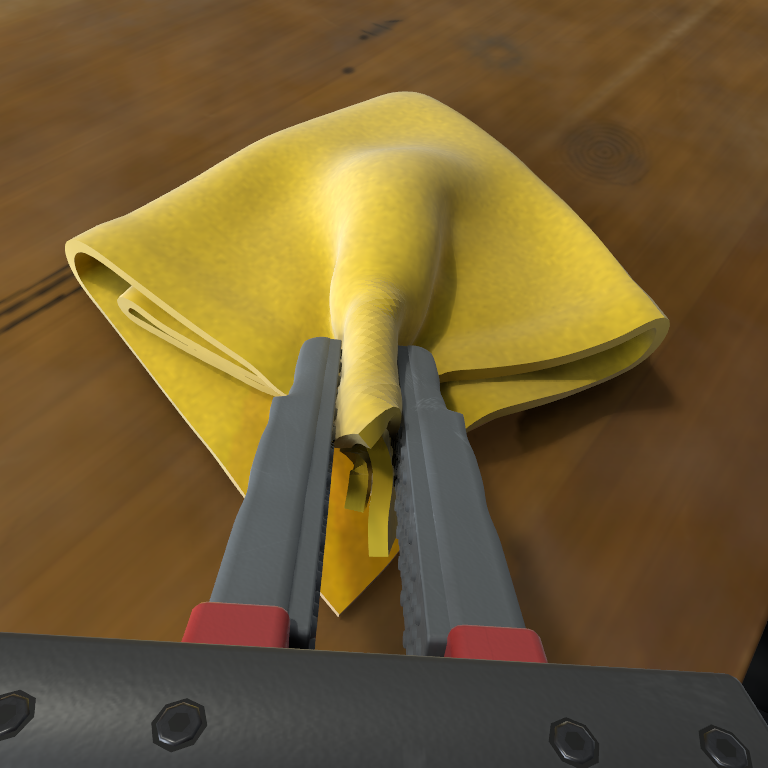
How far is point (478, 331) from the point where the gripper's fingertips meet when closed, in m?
0.040

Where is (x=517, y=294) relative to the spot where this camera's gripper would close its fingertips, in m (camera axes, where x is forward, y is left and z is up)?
(0.024, -0.050, 0.025)

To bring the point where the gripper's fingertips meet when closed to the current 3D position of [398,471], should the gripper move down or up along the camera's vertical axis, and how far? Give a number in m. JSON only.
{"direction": "down", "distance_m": 0.023}

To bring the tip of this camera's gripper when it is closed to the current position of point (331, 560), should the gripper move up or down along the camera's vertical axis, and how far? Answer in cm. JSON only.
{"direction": "down", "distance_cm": 5.3}

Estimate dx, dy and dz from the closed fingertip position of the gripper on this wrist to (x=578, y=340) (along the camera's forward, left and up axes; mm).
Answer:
(7, -65, 9)

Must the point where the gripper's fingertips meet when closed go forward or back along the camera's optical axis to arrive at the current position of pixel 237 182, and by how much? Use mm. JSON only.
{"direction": "forward", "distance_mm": 31}

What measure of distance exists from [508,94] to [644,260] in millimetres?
117

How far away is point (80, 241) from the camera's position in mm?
174

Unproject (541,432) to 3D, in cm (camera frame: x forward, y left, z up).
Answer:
(18.8, -5.2, -1.6)

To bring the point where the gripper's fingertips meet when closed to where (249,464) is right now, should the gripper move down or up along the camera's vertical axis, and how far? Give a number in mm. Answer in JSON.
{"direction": "down", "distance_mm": 28}

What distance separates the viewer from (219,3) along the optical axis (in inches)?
11.86

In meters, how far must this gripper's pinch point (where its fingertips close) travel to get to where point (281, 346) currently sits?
0.026

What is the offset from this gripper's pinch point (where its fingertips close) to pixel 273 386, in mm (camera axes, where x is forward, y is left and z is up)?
(-1, 27, -6)

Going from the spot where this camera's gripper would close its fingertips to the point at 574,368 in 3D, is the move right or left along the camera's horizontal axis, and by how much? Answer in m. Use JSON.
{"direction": "right", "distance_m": 0.066}

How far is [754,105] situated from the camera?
30.8 cm

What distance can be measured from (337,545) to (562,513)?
0.070 meters

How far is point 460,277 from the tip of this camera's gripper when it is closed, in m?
0.050

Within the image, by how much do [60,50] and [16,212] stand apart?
0.350 feet

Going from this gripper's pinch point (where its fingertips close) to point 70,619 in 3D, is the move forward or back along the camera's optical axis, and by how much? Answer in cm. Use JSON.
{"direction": "back", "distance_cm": 2.4}

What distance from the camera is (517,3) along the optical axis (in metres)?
0.338
